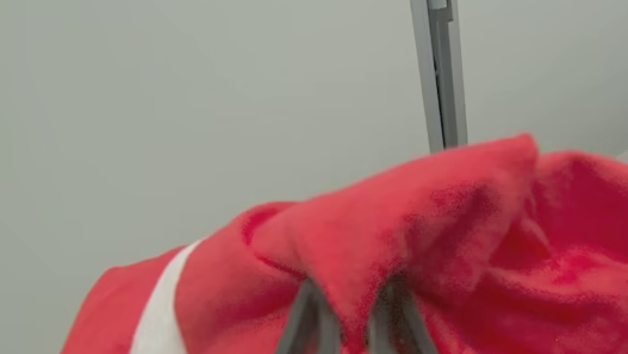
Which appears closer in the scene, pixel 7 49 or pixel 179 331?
pixel 179 331

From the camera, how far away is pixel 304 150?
73.8cm

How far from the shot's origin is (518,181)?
104 millimetres

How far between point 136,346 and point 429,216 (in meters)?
0.070

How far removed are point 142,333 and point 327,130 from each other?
0.630 metres

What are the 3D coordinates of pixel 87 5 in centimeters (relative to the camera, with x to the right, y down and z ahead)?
(-21.0, -15.9, 58.8)

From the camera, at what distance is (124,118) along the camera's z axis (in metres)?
0.626

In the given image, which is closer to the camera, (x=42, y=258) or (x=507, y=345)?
(x=507, y=345)

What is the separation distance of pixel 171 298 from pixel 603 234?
9.1 centimetres

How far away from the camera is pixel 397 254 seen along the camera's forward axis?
0.314 ft

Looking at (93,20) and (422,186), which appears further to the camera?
(93,20)

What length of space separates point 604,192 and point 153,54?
57.5 centimetres

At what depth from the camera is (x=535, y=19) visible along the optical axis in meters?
0.873

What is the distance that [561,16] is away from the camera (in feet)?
2.949

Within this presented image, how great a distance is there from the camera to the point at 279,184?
2.402 ft

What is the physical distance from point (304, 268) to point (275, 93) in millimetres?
611

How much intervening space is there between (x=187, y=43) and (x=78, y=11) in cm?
10.7

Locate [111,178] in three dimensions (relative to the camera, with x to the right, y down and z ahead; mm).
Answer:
(-210, 3, 633)

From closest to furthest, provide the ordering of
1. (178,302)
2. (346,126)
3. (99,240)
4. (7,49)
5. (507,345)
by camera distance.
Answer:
1. (507,345)
2. (178,302)
3. (7,49)
4. (99,240)
5. (346,126)

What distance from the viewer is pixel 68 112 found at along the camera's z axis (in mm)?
600

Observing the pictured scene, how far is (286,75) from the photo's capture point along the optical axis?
27.69 inches

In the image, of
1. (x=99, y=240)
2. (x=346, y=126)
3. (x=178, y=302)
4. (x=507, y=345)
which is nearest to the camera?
(x=507, y=345)

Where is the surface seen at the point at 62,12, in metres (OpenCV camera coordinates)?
(-0.230, -0.150, 0.579)
